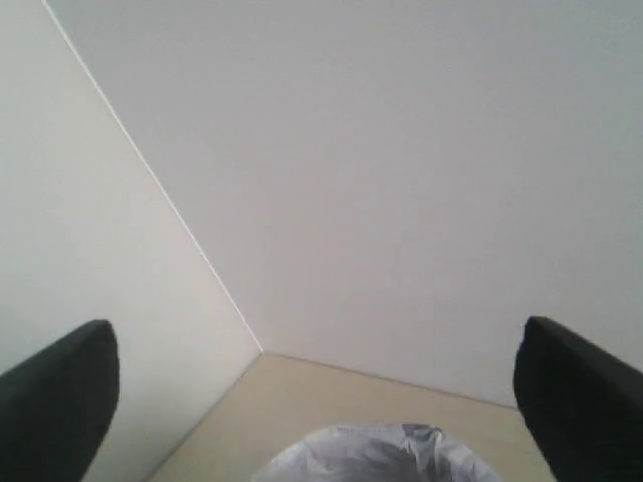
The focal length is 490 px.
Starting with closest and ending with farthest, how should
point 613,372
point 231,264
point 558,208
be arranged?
point 613,372
point 558,208
point 231,264

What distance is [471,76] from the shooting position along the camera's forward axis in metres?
0.41

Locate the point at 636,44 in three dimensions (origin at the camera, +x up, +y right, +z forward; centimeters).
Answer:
(11.9, 21.3, 33.6)

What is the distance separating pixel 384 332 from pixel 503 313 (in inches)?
7.73

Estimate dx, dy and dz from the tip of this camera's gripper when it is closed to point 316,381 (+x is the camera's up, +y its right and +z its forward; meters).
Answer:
(-0.239, -0.005, 0.722)

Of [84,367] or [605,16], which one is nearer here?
[84,367]

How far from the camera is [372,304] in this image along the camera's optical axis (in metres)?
0.68

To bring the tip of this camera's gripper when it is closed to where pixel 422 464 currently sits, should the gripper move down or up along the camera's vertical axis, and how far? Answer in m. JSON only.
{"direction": "down", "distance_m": 0.151}

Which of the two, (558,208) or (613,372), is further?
(558,208)

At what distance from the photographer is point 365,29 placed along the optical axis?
1.420 ft

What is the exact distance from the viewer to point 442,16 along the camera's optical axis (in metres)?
0.39

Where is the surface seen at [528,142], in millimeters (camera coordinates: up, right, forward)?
(66, 174, 416)

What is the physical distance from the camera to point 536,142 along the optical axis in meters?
0.41

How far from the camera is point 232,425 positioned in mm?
831

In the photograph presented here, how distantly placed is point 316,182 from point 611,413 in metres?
0.51

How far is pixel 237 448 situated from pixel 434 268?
0.45 m

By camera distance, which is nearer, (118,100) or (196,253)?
(118,100)

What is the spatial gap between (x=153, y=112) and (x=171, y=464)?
557mm

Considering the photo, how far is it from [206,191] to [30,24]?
0.31 meters

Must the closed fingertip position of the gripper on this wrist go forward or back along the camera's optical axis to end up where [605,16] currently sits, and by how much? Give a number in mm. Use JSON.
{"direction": "forward", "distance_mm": 215}

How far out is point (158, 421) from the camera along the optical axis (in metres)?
0.79

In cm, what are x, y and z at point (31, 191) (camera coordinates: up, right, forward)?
(3.9, -37.4, 64.8)

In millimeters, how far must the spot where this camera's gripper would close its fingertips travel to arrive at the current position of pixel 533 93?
345

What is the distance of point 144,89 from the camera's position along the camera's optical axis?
66.6cm

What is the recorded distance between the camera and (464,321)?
0.59 meters

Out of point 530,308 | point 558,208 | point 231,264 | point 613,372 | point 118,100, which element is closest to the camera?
point 613,372

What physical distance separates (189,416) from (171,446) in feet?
0.17
